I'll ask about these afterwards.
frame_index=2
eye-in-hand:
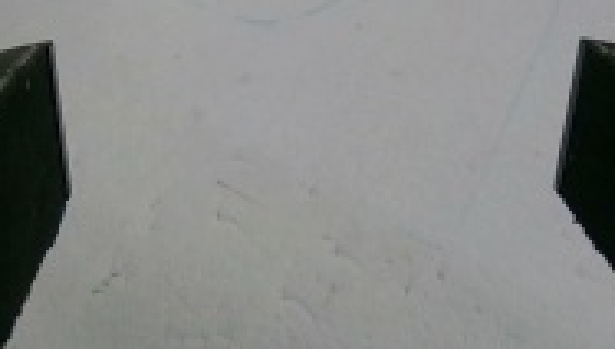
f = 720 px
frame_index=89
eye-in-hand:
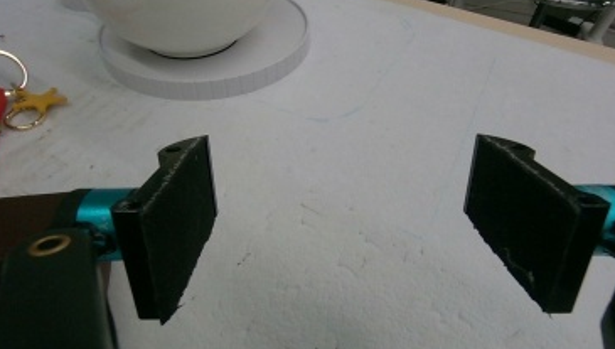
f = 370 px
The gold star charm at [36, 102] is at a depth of 9 in.
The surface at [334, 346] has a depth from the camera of 6 in.
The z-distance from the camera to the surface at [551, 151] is 9 in.
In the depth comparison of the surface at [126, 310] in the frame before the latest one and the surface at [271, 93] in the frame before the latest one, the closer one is the surface at [126, 310] in the frame before the latest one.
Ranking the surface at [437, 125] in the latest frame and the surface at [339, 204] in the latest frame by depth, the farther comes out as the surface at [437, 125] in the latest frame.
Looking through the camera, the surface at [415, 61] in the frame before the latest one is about 9 in away.
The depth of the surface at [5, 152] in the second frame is 9 in.
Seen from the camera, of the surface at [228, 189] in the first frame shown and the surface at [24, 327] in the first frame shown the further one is the surface at [228, 189] in the first frame shown.
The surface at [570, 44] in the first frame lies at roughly 10 in from the camera.
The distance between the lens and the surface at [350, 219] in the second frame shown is 7 in.
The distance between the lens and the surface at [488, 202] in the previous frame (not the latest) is 8 in.
